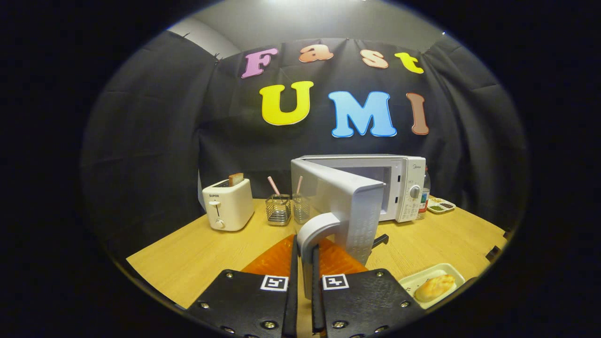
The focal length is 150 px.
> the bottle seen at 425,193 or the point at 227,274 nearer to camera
The point at 227,274.
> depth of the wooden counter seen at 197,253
Close to 28.2 cm.
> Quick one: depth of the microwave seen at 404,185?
Somewhere near 39.3 cm.
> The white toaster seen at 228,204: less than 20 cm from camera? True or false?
False
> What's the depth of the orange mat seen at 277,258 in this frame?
The camera is 9.5 cm from the orange mat seen at 277,258.
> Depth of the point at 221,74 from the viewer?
That's 76.4 cm.
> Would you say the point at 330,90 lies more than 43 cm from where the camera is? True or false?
True
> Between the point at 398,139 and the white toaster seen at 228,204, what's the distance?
Straight line: 82.0 cm.
